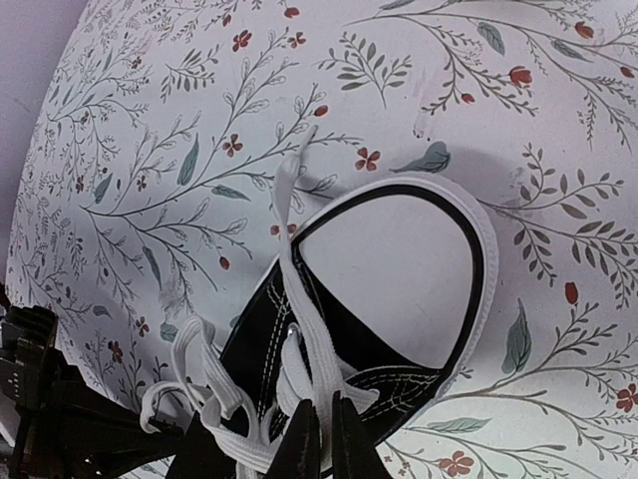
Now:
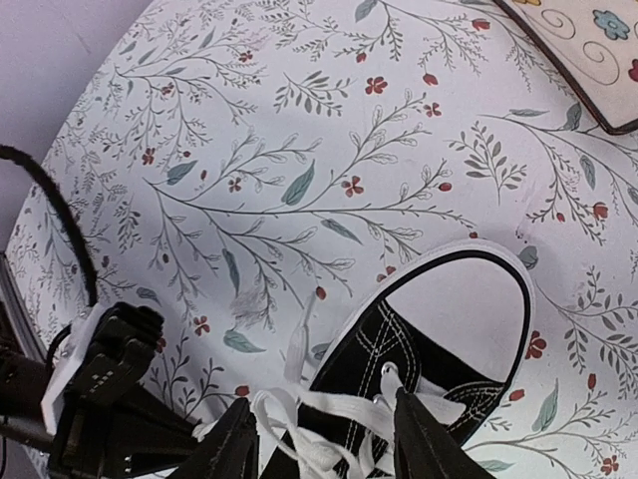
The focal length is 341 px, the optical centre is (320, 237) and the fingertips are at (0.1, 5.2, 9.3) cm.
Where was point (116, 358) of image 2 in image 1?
[12, 359]
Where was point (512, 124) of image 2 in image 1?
[385, 19]
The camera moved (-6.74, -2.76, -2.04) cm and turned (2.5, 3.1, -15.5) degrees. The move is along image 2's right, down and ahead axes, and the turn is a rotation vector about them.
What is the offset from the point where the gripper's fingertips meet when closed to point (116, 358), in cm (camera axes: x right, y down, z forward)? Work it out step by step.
In image 1: (12, 359)
Lens distortion: too large to triangulate
Depth ~ 11.3 cm
Right of the camera ~ -8.1 cm
Down from the camera ~ 4.8 cm
From the fingertips = (right, down, depth) - fingertips = (-8.1, 4.8, 11.3) - (0.1, 5.2, 9.3) = (-8.2, -0.4, 2.0) cm
Is that point where the fingertips would close? no
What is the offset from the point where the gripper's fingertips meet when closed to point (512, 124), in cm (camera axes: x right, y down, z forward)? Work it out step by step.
In image 1: (385, 19)
Lens distortion: too large to triangulate
Depth ~ 18.9 cm
Right of the camera ~ 12.5 cm
Down from the camera ~ -7.4 cm
From the fingertips = (right, down, depth) - fingertips = (12.5, -7.4, 18.9) - (0.1, 5.2, 9.3) = (12.4, -12.6, 9.6) cm
Is that point where the fingertips would close? no
